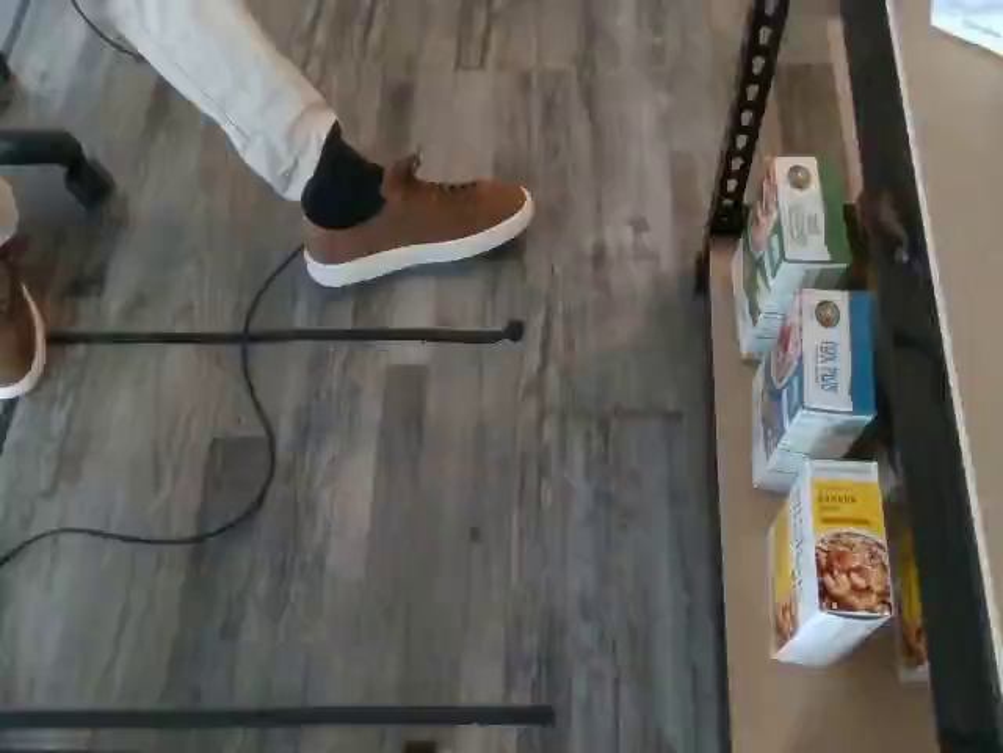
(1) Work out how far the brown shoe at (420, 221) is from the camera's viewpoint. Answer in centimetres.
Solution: From where the picture was taken, the brown shoe at (420, 221) is about 114.7cm away.
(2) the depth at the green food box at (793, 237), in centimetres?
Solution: The estimated depth of the green food box at (793, 237) from the camera is 90.0cm.
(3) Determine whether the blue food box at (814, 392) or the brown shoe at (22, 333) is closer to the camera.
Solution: Of the two, the blue food box at (814, 392) and the brown shoe at (22, 333), the one nearest the camera is the blue food box.
